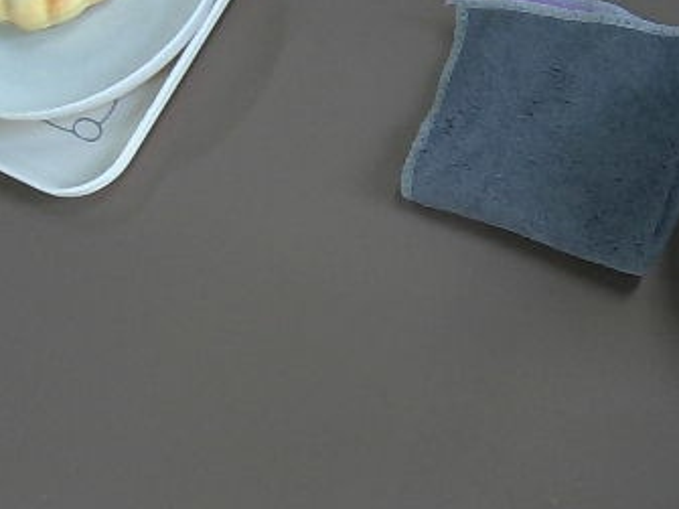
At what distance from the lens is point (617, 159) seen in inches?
16.68

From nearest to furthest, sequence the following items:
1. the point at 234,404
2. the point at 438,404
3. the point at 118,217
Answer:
1. the point at 438,404
2. the point at 234,404
3. the point at 118,217

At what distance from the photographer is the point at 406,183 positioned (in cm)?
44.4

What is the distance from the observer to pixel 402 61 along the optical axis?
48.2 cm

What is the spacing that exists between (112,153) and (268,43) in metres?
0.100

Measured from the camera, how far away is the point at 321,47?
1.633ft

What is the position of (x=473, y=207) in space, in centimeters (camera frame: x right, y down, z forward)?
(6.2, -2.2, 43.2)

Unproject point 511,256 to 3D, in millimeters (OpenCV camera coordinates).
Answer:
(80, 1, 428)

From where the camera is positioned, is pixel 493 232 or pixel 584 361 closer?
pixel 584 361

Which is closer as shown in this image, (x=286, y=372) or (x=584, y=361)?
(x=584, y=361)

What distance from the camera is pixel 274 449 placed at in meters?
0.425

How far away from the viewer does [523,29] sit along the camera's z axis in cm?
46.0

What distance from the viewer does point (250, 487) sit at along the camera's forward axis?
42.2 cm

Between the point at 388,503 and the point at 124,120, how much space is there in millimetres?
248

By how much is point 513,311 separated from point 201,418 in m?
0.153

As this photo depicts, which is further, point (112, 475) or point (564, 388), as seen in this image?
point (112, 475)

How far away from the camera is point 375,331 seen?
43.3 cm

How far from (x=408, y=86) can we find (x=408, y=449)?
183mm

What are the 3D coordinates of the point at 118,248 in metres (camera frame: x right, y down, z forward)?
(-0.111, -0.003, 0.486)

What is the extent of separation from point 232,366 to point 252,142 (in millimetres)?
117

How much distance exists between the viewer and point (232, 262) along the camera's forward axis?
1.527 ft

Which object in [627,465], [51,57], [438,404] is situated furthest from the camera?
[51,57]

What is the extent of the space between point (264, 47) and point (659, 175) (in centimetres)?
21.9
